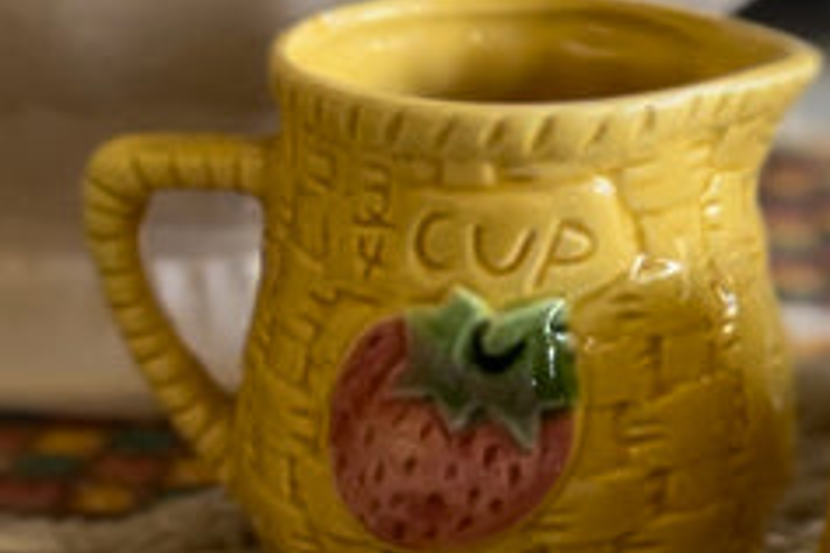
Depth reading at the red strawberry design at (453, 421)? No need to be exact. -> about 0.37 metres
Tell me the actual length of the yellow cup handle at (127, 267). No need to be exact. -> about 0.04 metres
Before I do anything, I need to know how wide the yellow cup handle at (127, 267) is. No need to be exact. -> about 0.02 metres
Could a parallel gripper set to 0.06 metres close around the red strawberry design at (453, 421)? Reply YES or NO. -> YES
